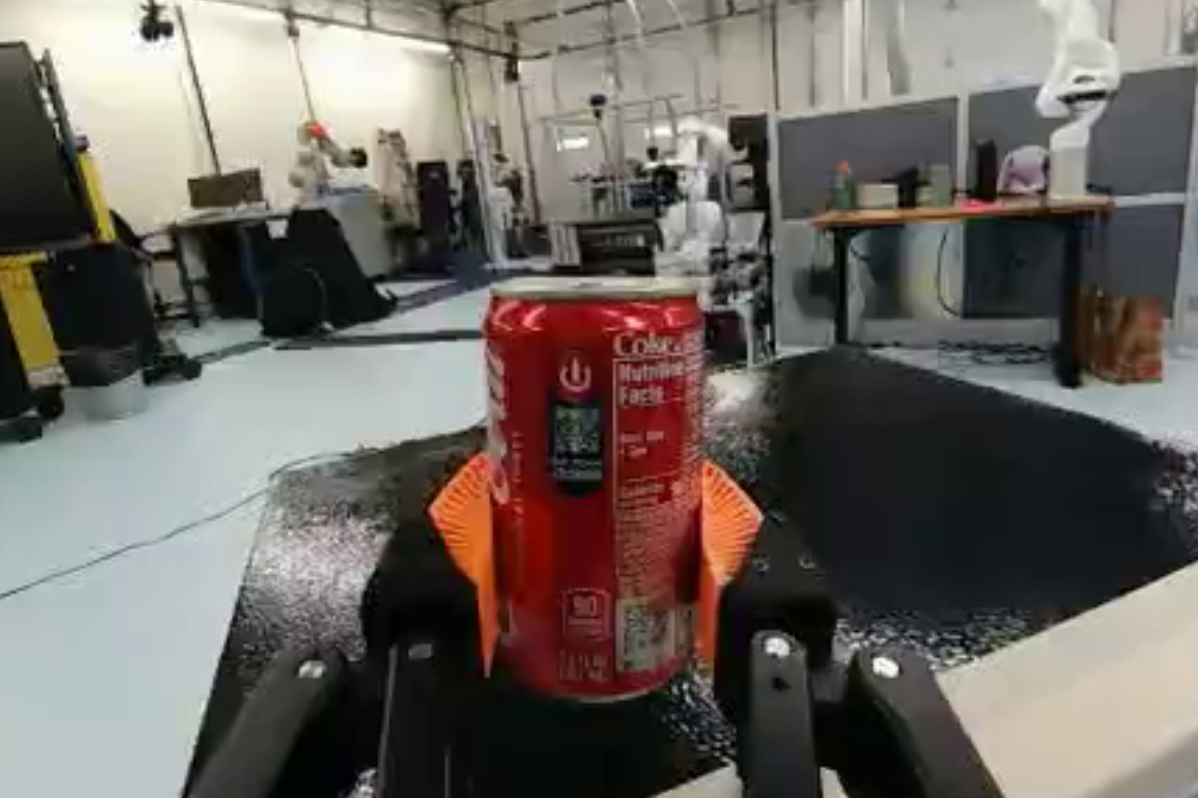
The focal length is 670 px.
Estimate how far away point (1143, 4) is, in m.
6.527
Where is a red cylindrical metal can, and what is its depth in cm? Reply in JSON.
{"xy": [594, 362], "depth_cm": 15.8}
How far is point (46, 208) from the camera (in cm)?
299.3
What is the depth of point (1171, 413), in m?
2.347
